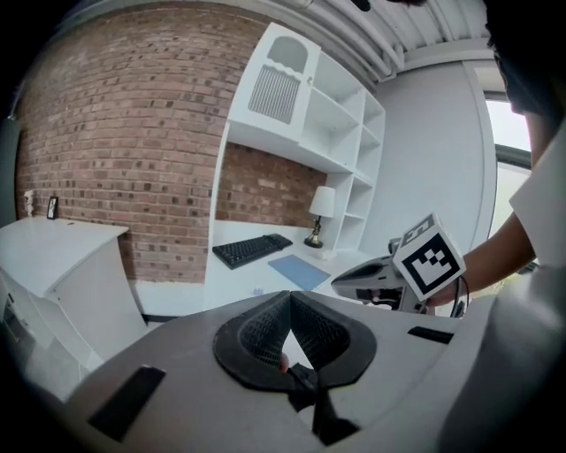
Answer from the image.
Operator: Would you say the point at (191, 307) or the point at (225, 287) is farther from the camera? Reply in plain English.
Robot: The point at (191, 307) is farther.
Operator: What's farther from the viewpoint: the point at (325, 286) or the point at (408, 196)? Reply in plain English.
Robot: I'd go with the point at (408, 196).
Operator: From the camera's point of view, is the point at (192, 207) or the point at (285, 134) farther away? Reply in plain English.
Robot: The point at (192, 207), I'd say.
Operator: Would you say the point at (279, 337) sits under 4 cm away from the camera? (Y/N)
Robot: N
